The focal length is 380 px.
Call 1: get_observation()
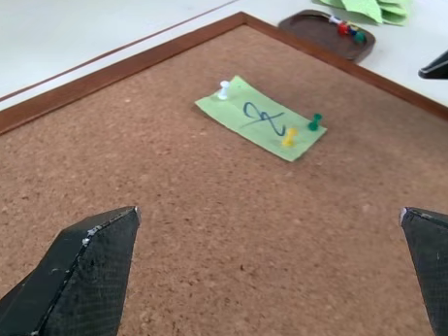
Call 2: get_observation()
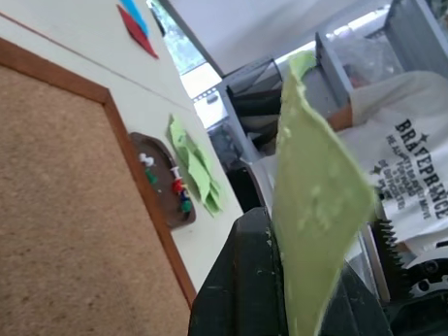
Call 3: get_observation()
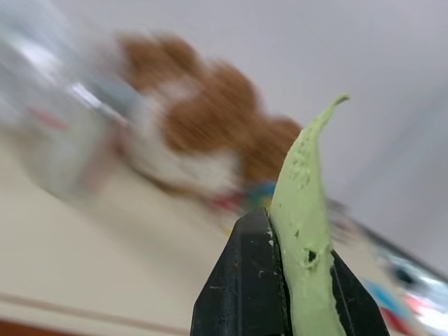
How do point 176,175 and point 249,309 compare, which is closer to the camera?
Point 249,309
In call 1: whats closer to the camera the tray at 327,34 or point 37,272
Point 37,272
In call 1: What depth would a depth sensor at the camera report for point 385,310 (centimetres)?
17.6 cm
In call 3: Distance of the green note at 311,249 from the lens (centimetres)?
6.5 cm
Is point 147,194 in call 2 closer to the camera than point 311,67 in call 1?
Yes
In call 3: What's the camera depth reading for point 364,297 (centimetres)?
6.3 cm
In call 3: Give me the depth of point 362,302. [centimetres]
6.3 cm
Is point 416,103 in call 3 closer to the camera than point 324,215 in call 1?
No
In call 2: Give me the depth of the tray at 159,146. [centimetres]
37.0 cm
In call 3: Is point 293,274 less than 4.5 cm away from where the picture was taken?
No
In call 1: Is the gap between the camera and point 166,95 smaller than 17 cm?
No
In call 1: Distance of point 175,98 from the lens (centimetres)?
27.8 cm
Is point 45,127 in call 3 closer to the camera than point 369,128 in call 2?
Yes
